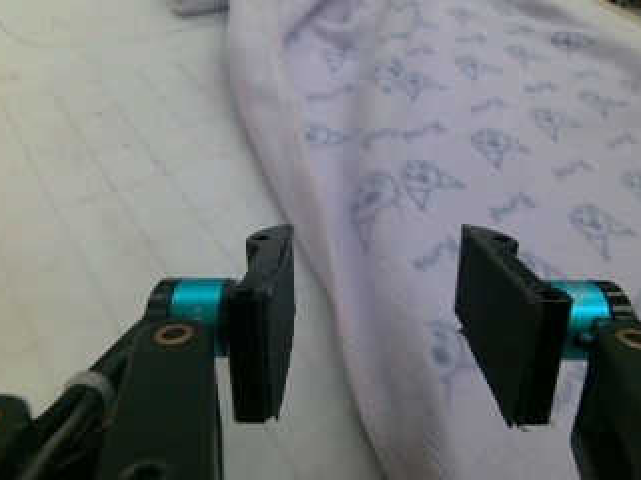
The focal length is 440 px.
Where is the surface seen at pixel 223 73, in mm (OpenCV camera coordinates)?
(-49, -85, 222)

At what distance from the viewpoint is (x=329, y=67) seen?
0.243 m

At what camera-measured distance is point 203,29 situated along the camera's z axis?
0.248 m

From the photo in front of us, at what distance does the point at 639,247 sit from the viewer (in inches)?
7.26

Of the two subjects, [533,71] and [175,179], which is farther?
[533,71]

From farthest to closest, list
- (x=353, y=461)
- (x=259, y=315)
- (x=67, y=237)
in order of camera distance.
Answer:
(x=67, y=237)
(x=353, y=461)
(x=259, y=315)

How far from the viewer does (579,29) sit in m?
0.360

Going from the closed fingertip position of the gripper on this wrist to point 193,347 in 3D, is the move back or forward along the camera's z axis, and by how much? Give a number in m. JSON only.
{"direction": "back", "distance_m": 0.047}

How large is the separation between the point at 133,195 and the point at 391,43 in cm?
19.6

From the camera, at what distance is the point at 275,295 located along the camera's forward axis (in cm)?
7.7

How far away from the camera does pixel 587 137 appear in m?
0.238

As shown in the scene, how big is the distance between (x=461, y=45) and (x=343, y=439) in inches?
10.72

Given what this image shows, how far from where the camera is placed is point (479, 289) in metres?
0.090

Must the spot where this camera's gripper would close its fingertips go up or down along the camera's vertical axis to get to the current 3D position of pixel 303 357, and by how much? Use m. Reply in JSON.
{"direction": "down", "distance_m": 0.029}

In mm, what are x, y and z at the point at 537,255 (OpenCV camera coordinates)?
(87, 6, 171)

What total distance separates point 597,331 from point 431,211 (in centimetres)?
11.4

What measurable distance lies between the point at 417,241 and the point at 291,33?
0.166 meters

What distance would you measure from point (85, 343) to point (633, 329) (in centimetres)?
12.9

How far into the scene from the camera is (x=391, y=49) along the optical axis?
27.0 centimetres

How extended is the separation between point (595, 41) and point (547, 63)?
92 millimetres

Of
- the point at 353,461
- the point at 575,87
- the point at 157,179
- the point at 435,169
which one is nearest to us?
the point at 353,461

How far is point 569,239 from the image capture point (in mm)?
180

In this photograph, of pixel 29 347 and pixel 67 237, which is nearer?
pixel 29 347

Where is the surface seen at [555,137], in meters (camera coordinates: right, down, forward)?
(0.129, -0.057, 0.233)

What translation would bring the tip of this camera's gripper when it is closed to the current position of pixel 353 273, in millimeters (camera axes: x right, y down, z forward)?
(-3, 5, 38)

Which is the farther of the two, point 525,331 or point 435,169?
point 435,169

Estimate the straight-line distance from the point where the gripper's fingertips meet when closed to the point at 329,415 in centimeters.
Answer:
4.5
